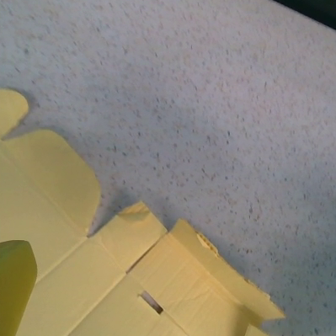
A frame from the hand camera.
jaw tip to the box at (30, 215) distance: 19 cm
